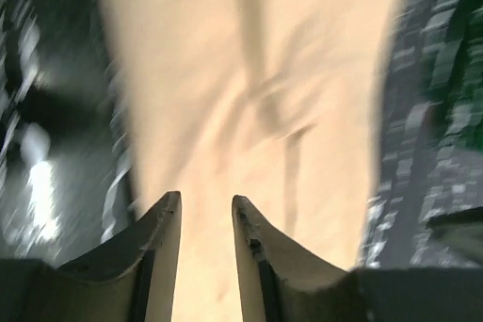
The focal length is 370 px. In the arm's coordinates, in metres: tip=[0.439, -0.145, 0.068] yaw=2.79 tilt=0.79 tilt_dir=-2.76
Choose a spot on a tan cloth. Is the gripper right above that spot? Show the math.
Tan cloth: pixel (250, 30)
Where the gripper would land: (140, 159)
Offset right in the image ≈ 0.071 m
Offset up in the image ≈ 0.063 m
Image right, in the arm's axes = (cos(yaw), sin(yaw)) = (cos(2.79), sin(2.79)) = (-0.939, 0.344)
Image up, in the arm's axes = (-sin(yaw), cos(yaw)) = (-0.344, -0.939)
Move = offset right × image right + offset up × image up = 0.071 × (-0.939, 0.344) + 0.063 × (-0.344, -0.939) = (-0.088, -0.035) m
Target = tip + move = (0.439, -0.145) + (-0.088, -0.035) = (0.351, -0.180) m
Length of the move = √((-0.088)² + (-0.035)²) = 0.095 m
Lined up (within 0.02 m)? 0.095 ≥ 0.02, so no
